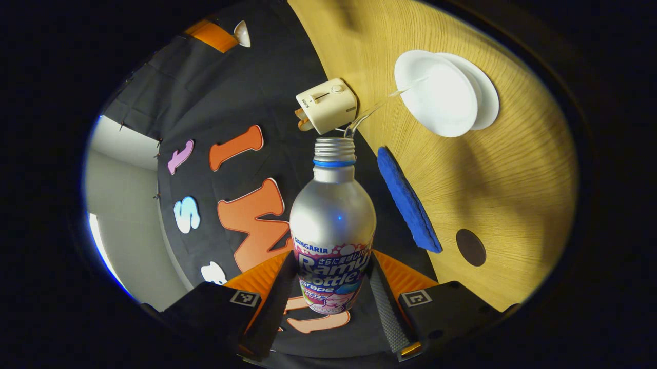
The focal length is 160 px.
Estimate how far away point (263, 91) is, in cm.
49.7
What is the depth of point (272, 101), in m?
0.518
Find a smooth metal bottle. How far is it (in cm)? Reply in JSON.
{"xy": [331, 214], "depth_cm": 9.0}
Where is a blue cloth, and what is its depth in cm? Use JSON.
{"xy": [411, 209], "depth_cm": 37.5}
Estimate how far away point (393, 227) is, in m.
0.468
